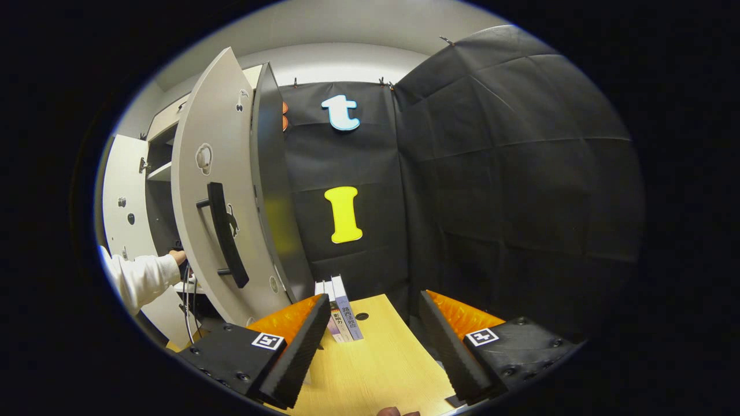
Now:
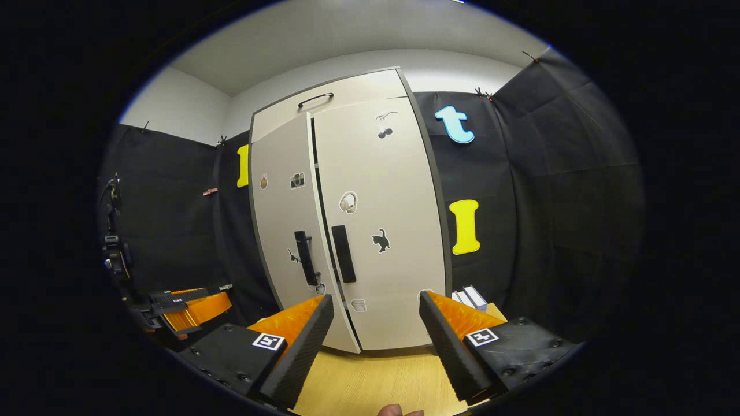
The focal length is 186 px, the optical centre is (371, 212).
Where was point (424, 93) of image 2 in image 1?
[318, 84]
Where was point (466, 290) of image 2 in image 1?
[333, 280]
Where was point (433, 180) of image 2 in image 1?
[252, 165]
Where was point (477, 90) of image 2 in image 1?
[380, 80]
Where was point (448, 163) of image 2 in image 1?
[327, 150]
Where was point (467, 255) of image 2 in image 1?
[350, 243]
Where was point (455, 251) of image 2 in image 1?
[335, 239]
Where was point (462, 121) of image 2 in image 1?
[350, 109]
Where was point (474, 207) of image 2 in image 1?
[352, 194]
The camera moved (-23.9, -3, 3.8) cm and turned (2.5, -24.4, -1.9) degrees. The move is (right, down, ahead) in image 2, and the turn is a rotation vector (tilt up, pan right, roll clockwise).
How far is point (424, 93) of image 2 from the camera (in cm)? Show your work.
Match in image 1: (318, 84)
Lens distortion: too large to triangulate
Depth ≈ 91.4 cm
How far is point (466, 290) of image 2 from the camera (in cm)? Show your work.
Match in image 1: (333, 280)
Lens distortion: too large to triangulate
Depth ≈ 60.0 cm
